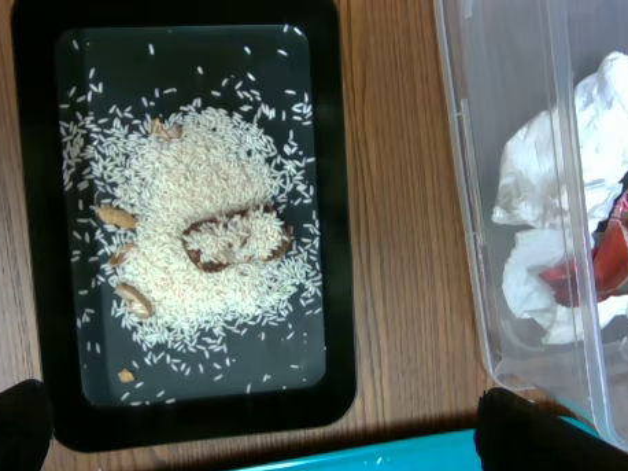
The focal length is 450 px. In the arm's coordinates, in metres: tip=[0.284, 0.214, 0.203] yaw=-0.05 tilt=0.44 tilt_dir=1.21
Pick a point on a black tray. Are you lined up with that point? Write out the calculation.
Black tray: at (302, 400)
Going straight down, the gripper lands at: (220, 288)
Error right in the picture ≈ 0.057 m
Error up in the picture ≈ -0.079 m
Picture right, in the arm's axes = (cos(yaw), sin(yaw)) = (cos(-0.05), sin(-0.05)) = (0.999, -0.050)
Picture up, in the arm's axes = (-sin(yaw), cos(yaw)) = (0.050, 0.999)
Move = error right × picture right + error up × picture up = 0.057 × (0.999, -0.050) + (-0.079) × (0.050, 0.999) = (0.053, -0.082) m
New position = tip + move = (0.284, 0.214) + (0.053, -0.082) = (0.337, 0.132) m
Length of the move = √(0.053² + (-0.082)²) = 0.098 m
Lined up (within 0.02 m)? 0.098 ≥ 0.02, so no
